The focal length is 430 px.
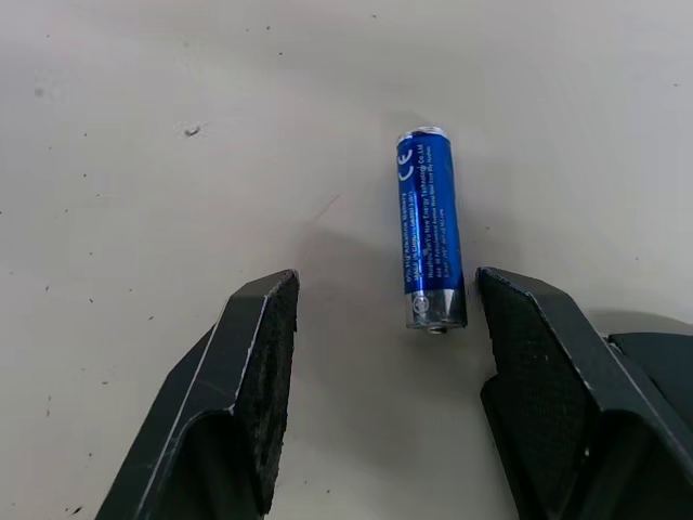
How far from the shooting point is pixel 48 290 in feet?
0.363

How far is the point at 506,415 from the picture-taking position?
94 millimetres

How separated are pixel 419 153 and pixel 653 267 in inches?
2.59

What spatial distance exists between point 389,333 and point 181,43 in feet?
0.353

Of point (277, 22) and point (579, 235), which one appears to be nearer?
point (579, 235)

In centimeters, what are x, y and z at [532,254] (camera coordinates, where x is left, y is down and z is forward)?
(-4.8, -0.1, 10.7)

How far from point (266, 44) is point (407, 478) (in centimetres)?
12.5

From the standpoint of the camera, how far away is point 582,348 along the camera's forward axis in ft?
0.209

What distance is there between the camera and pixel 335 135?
0.389 feet

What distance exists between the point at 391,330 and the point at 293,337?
24 millimetres

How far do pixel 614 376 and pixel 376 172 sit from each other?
7.5cm

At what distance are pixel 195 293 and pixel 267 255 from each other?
0.068 feet

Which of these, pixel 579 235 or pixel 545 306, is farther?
pixel 579 235

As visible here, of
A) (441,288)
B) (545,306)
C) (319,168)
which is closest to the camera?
(545,306)

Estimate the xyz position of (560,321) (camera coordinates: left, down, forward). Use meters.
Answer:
(-0.036, 0.011, 0.069)

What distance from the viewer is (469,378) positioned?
0.099 m

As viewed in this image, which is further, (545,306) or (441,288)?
(441,288)

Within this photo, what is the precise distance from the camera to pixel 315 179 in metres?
0.115

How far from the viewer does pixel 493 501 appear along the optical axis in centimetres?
9.2

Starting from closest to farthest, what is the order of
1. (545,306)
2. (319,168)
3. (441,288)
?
(545,306), (441,288), (319,168)

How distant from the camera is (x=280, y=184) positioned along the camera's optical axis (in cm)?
11.6

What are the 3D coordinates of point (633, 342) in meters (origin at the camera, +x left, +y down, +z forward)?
(-0.066, 0.019, 0.094)

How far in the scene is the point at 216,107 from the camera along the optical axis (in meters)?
0.123
